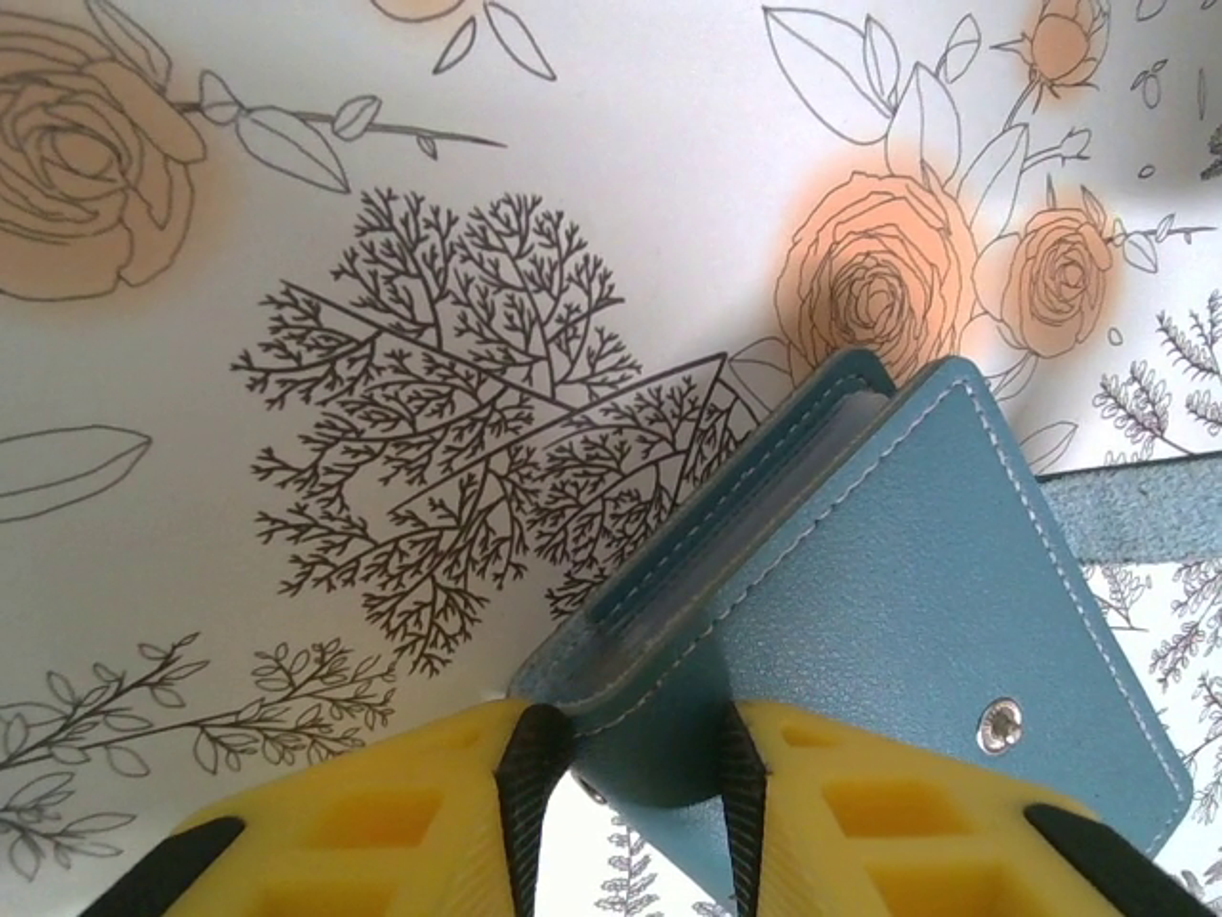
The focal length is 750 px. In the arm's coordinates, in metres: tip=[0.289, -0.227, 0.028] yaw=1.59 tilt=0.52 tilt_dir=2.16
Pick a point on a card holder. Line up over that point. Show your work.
Card holder: at (871, 572)
Going straight down, the gripper lands at: (631, 732)
Error right in the picture: about 0.030 m
Error up in the picture: about 0.019 m
Picture right, in the arm's axes = (cos(yaw), sin(yaw)) = (cos(1.59), sin(1.59)) = (-0.019, 1.000)
Picture up, in the arm's axes = (-sin(yaw), cos(yaw)) = (-1.000, -0.019)
Move = error right * picture right + error up * picture up = 0.030 * (-0.019, 1.000) + 0.019 * (-1.000, -0.019) = (-0.020, 0.030) m
Target = tip + move = (0.289, -0.227) + (-0.020, 0.030) = (0.269, -0.197) m
Distance to move = sqrt((-0.020)^2 + 0.030^2) = 0.036 m
Lined up to begin with (within 0.02 m)? 0.036 >= 0.02, so no
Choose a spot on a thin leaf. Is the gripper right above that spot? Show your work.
Thin leaf: at (273, 134)
Going straight down, the gripper lands at: (631, 732)
Error right in the picture: about -0.035 m
Error up in the picture: about 0.072 m
Picture right, in the arm's axes = (cos(yaw), sin(yaw)) = (cos(1.59), sin(1.59)) = (-0.019, 1.000)
Picture up, in the arm's axes = (-sin(yaw), cos(yaw)) = (-1.000, -0.019)
Move = error right * picture right + error up * picture up = -0.035 * (-0.019, 1.000) + 0.072 * (-1.000, -0.019) = (-0.071, -0.036) m
Target = tip + move = (0.289, -0.227) + (-0.071, -0.036) = (0.218, -0.263) m
Distance to move = sqrt((-0.071)^2 + (-0.036)^2) = 0.080 m
Lined up (within 0.02 m)? 0.080 >= 0.02, so no
